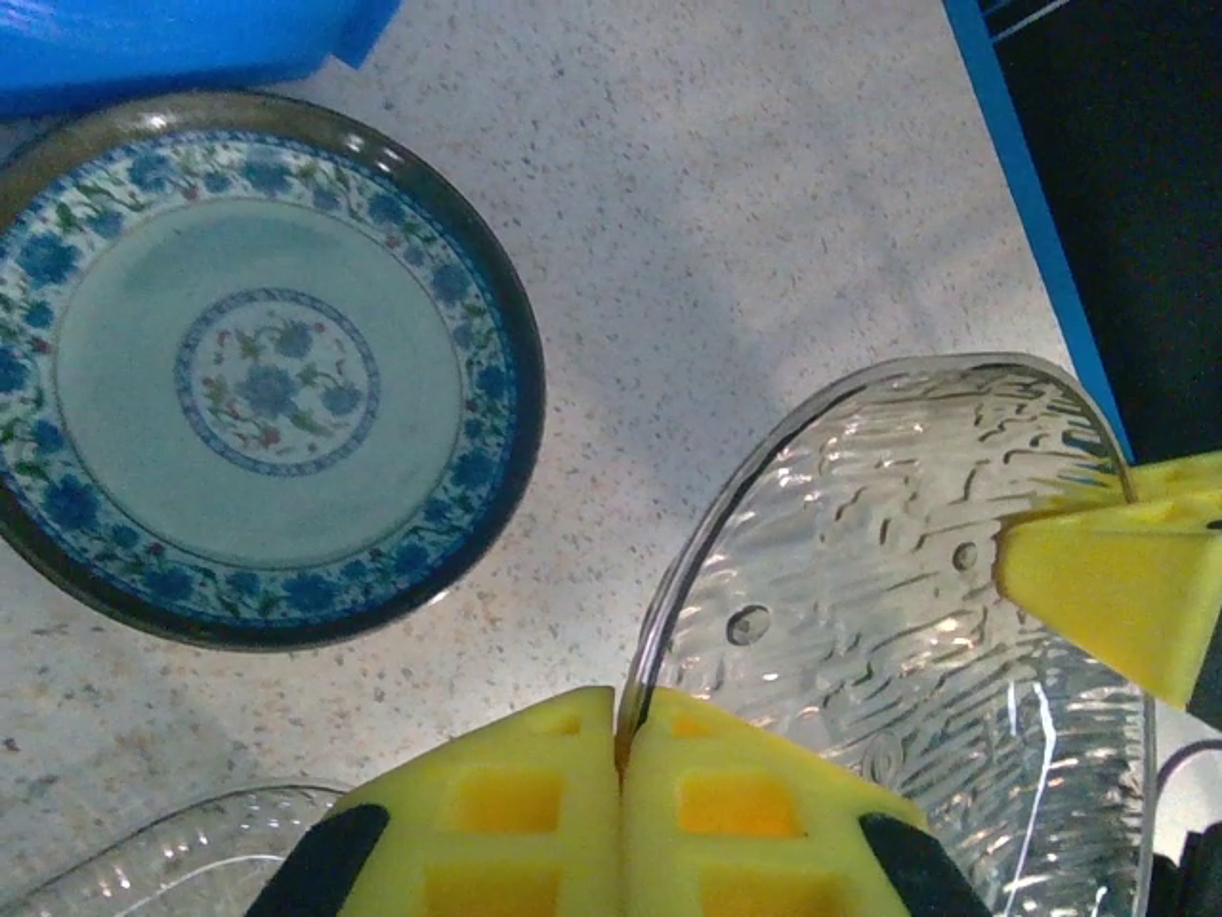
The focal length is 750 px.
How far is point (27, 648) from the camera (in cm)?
17.4
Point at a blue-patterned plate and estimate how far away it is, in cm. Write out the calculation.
Location: (273, 362)
Edge pixels: (272, 98), (272, 646)
Span in pixels = 646 - 98 = 548 px
Actual span ≈ 14.9 cm
Depth = focal length · actual span / span in pixels = 750 · 14.9 / 548 = 20.4 cm
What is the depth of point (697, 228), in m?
0.313
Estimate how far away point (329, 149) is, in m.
0.216
